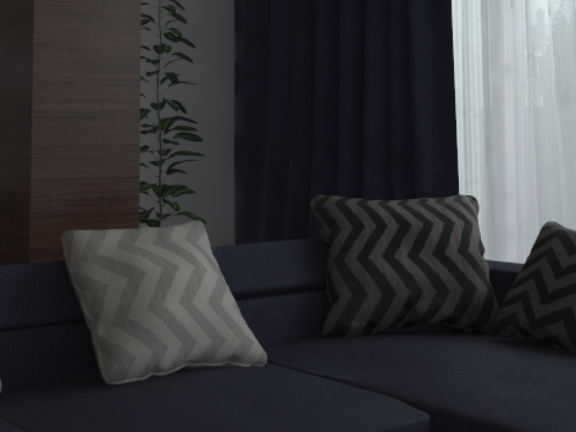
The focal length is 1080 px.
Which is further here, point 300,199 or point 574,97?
point 300,199

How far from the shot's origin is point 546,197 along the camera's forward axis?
4236 millimetres

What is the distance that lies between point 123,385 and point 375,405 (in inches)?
25.6

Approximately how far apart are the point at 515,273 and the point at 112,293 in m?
1.36

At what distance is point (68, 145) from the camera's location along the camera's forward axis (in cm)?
409

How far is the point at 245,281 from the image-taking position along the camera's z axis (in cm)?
343

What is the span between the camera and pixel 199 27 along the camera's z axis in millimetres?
5622

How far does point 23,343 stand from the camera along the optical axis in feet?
9.72

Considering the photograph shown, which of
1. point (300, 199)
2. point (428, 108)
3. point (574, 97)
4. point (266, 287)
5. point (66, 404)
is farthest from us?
point (300, 199)

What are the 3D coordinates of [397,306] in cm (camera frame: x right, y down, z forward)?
(34, 28, 347)

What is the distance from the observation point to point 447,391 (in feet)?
9.12

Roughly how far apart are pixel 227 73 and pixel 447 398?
10.9 ft

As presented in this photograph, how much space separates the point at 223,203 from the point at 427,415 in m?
3.23

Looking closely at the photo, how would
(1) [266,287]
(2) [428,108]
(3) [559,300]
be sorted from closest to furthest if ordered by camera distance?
(3) [559,300] < (1) [266,287] < (2) [428,108]

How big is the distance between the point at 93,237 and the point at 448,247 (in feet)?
3.86

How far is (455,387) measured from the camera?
2794 millimetres

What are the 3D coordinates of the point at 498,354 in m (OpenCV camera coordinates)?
(0.59, 0.38, 3.09)

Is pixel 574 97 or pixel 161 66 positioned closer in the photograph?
pixel 574 97

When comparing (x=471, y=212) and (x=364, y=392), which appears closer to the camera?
(x=364, y=392)

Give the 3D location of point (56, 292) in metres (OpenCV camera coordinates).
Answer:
(-0.63, 0.20, 3.04)

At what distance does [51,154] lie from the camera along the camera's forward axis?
13.3 feet

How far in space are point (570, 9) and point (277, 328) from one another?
1711 mm

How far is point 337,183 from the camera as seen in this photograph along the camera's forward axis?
17.1 feet
